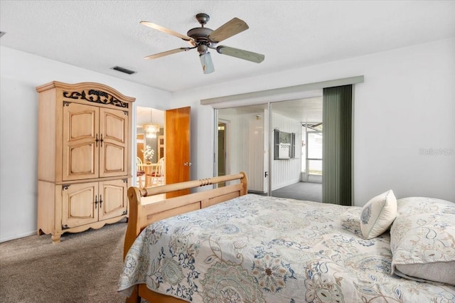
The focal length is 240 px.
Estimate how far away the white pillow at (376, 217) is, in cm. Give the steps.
Edges: (391, 189), (364, 238)
Physical size ≈ 34.5 cm
Size in the image = √((391 - 364)² + (238 - 189)²) = 56 px
Depth = focal length · physical size / size in the image = 240 · 34.5 / 56 = 147.9 cm
